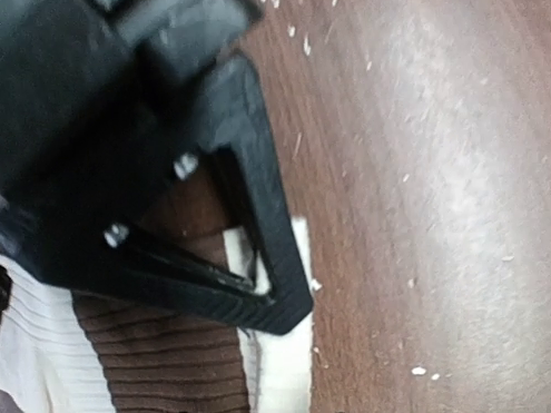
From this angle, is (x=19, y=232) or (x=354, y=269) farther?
(x=354, y=269)

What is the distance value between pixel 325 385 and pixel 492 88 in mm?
126

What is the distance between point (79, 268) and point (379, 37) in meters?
0.124

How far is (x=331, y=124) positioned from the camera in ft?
0.421

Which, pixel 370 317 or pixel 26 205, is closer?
pixel 26 205

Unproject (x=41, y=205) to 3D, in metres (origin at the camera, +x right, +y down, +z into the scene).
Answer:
(-0.044, -0.001, 0.062)

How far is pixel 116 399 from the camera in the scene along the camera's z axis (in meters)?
0.133

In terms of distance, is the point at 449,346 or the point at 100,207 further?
the point at 449,346

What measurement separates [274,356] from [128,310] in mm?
58

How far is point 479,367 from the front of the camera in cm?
11.5

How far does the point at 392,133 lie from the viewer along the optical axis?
0.125 m

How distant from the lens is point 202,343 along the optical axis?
12.8 cm

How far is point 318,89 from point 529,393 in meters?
0.142

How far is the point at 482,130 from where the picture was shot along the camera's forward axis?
120 mm

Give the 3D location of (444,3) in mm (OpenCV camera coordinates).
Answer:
(67, -81, 124)

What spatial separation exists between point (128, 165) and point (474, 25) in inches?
5.31

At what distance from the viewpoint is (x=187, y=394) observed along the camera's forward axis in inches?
5.06

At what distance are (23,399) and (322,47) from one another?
20.2 centimetres

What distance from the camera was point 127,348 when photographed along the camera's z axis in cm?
13.1

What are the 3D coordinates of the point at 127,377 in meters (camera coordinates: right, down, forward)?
(-0.060, 0.069, 0.132)

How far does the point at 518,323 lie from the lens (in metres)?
0.114
